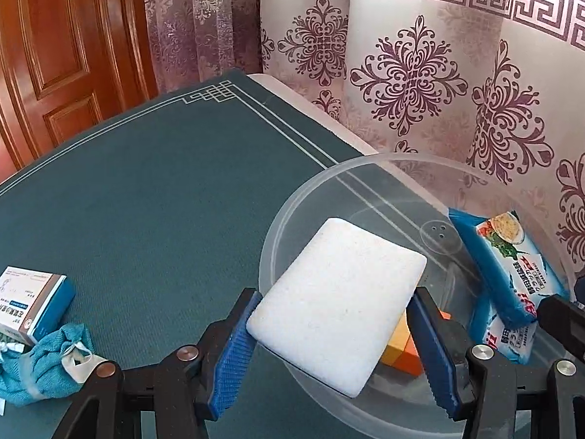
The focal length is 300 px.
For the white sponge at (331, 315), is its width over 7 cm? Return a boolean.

false

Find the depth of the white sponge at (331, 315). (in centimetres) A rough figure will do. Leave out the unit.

10

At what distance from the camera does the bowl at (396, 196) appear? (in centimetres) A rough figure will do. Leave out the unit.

27

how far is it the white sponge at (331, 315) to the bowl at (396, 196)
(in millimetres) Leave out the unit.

186

